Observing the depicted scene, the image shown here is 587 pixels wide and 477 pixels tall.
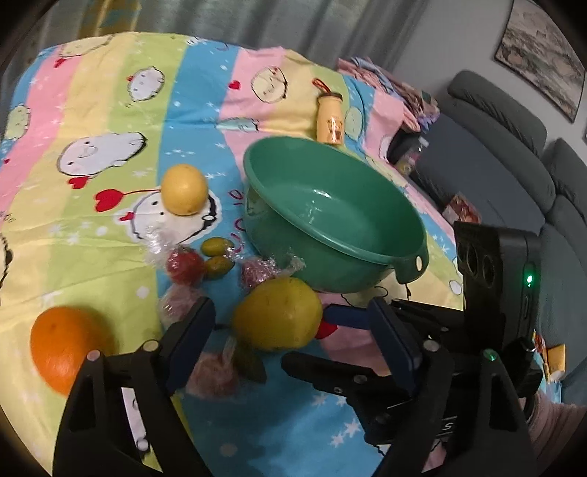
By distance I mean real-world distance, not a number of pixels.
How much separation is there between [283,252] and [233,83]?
41.9 cm

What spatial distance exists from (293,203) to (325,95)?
366mm

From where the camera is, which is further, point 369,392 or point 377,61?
point 377,61

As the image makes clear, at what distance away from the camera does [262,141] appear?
0.747ft

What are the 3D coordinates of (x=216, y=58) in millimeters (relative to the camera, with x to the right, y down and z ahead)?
(-170, -394, 348)

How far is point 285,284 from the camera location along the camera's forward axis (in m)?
0.152

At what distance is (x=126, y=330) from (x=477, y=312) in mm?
237

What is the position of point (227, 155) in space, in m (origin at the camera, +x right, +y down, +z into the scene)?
(-0.107, -0.136, 0.332)

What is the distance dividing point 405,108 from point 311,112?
375 mm

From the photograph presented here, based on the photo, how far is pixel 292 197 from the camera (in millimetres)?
299

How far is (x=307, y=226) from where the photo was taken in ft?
0.495

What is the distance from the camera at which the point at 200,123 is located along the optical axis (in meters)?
0.406

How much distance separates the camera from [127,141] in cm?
27.4

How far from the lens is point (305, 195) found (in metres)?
0.311

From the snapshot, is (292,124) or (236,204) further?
(292,124)

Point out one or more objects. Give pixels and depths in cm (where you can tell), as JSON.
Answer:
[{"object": "apple", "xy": [277, 317], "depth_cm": 13.4}, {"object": "orange", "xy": [61, 345]}, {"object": "cloth", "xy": [110, 110]}, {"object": "bottle", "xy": [330, 119], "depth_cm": 48.3}, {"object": "round fruit", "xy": [184, 189], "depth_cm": 20.1}]

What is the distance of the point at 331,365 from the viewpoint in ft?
0.346

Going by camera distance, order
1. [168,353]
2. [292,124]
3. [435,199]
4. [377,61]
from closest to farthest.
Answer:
[168,353], [292,124], [435,199], [377,61]
